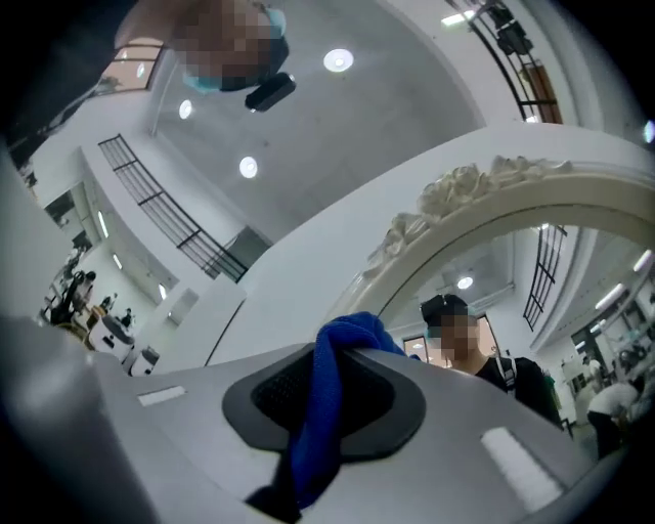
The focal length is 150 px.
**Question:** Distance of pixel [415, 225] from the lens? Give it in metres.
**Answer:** 0.18 m

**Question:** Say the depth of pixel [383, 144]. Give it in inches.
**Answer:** 109 in

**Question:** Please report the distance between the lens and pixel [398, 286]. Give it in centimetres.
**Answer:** 17 cm

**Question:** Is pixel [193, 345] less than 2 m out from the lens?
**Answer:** yes

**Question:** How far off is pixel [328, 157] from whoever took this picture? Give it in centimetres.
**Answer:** 311 cm

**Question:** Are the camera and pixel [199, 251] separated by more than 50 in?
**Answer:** yes

